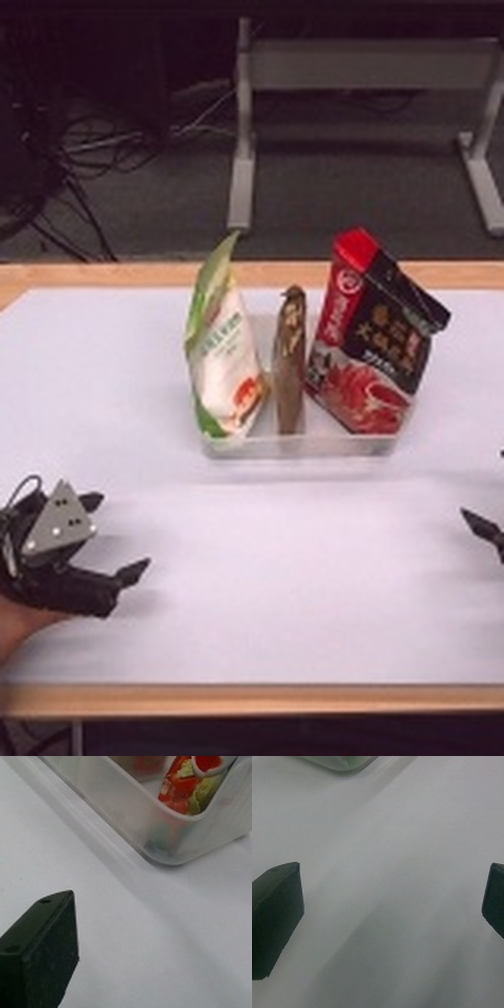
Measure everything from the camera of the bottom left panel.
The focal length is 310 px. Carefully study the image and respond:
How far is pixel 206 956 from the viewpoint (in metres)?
0.18

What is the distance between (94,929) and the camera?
0.18m

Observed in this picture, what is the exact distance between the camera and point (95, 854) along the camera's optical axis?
0.742 feet

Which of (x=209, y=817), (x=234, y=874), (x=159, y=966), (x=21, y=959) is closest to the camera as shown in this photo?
(x=21, y=959)

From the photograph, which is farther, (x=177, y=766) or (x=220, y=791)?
(x=177, y=766)

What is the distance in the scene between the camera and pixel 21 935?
7.4 cm

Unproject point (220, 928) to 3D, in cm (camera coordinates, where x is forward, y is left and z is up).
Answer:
(20.2, -6.3, -3.1)

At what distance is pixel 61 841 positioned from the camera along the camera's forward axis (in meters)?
0.23

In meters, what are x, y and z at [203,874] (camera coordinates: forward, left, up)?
(0.235, -0.060, 0.005)

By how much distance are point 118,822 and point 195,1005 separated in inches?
5.46

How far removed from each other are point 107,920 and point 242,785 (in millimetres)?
118

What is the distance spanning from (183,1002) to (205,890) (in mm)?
89

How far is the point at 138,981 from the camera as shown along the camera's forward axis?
165 millimetres

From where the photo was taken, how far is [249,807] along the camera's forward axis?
0.23 meters

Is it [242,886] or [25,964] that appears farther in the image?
[242,886]

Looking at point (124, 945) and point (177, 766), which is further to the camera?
point (177, 766)

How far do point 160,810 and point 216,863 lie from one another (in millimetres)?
82

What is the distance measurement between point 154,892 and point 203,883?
0.138 ft

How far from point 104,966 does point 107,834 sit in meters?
0.11

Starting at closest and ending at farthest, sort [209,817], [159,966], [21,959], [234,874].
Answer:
[21,959] < [159,966] < [209,817] < [234,874]

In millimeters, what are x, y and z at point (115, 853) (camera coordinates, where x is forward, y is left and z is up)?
(231, 7, 21)

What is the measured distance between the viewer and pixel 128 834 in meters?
0.23

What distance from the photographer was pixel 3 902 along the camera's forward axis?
183 millimetres
